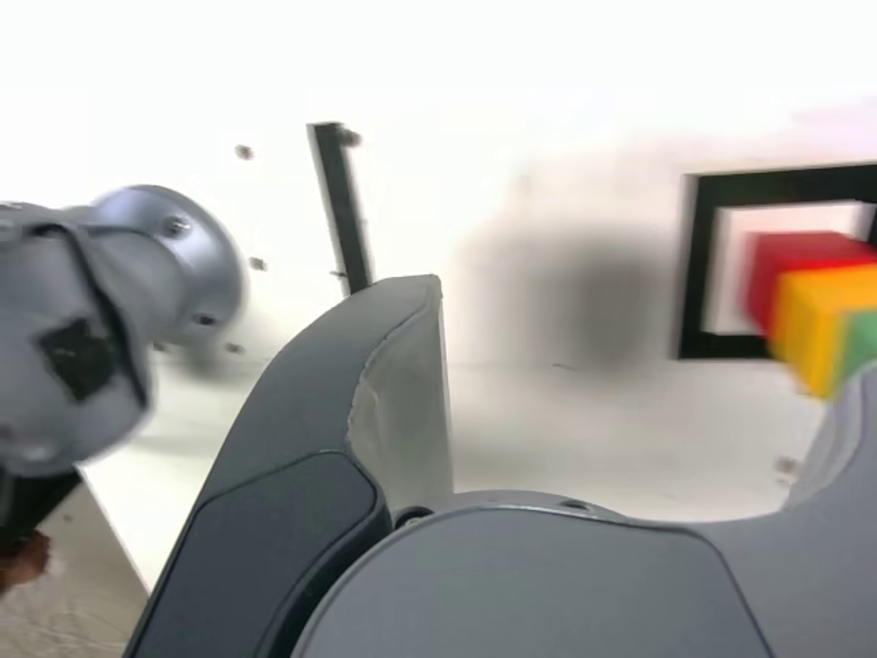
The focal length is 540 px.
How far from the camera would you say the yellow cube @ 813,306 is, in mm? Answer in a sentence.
I'd estimate 208 millimetres.

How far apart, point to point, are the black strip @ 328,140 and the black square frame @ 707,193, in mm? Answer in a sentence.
The distance is about 196 millimetres.

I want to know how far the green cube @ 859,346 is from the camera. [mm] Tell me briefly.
Approximately 194 millimetres.

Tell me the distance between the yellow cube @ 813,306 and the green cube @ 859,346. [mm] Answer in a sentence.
My estimate is 22 millimetres.

